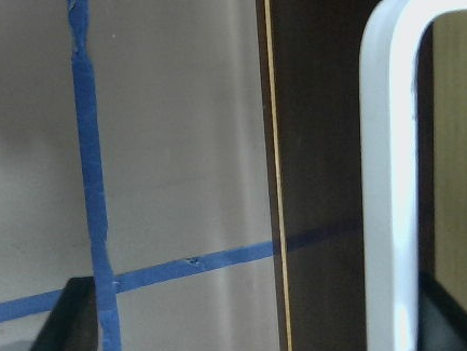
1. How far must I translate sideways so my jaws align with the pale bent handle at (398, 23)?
Right: 3.6 cm
